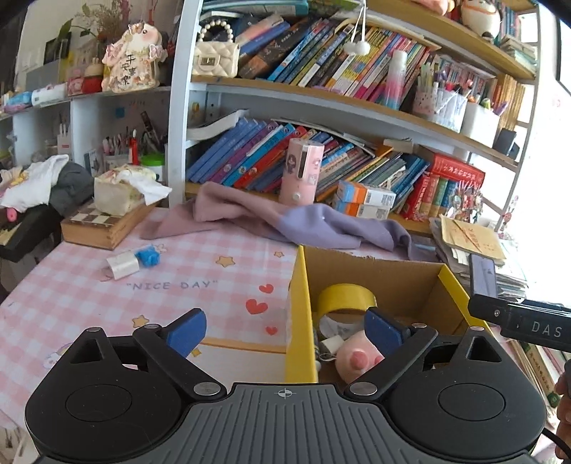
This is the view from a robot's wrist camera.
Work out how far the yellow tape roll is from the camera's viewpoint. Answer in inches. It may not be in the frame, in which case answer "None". About 12.8 in.
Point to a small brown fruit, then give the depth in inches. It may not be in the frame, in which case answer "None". None
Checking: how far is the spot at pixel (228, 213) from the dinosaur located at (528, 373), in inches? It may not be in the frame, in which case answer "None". None
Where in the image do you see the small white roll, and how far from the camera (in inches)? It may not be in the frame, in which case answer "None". (123, 264), 15.2 in
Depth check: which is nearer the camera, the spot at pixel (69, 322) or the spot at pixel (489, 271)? The spot at pixel (69, 322).
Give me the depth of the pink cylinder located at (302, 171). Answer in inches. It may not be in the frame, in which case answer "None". About 22.6 in.
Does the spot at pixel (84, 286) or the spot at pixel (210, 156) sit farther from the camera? The spot at pixel (210, 156).
